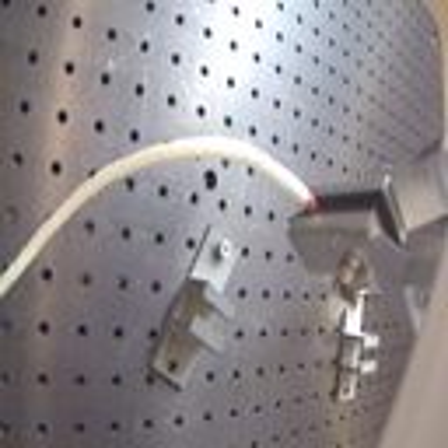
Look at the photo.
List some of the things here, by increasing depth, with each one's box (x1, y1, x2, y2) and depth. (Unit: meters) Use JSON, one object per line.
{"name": "metal bracket", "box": [154, 228, 238, 388], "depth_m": 0.237}
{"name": "metal bracket", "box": [336, 290, 378, 402], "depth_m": 0.363}

